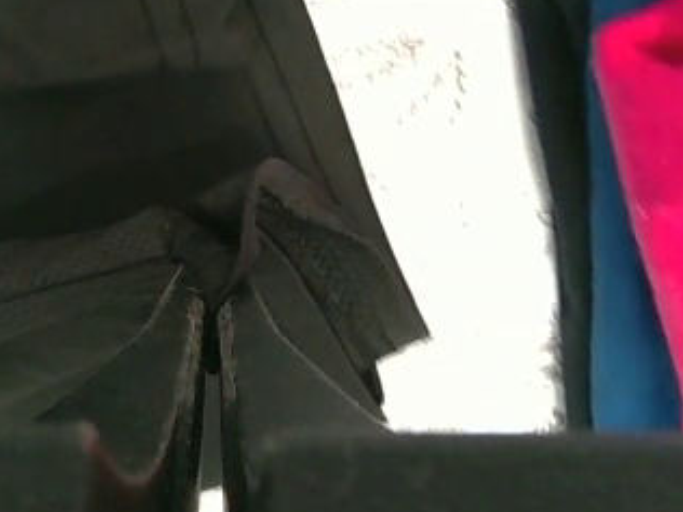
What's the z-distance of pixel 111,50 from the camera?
16.0 cm
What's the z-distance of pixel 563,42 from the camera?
16.7 cm
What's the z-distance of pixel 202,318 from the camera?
11.6 cm
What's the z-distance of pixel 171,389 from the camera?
9.0 cm
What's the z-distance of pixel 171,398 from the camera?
8.8 cm
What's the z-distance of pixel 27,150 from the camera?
16.6 cm
